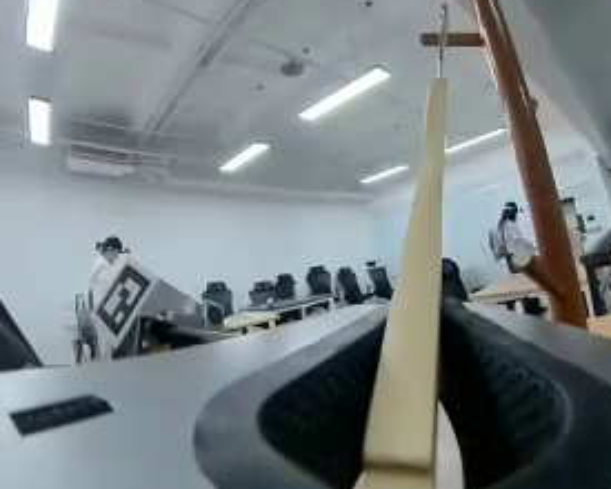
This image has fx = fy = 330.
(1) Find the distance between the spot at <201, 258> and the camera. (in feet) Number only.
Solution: 20.5
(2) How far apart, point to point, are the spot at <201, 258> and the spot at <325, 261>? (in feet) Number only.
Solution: 8.5
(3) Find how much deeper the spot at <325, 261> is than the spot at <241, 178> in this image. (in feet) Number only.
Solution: 3.9
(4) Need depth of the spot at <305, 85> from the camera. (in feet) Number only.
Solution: 13.8
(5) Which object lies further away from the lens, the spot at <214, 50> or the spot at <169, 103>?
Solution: spot at <169, 103>
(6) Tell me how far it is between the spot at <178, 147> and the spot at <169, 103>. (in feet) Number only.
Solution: 5.5
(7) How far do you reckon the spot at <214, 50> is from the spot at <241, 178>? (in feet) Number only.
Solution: 11.2
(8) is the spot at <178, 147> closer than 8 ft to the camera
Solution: No.
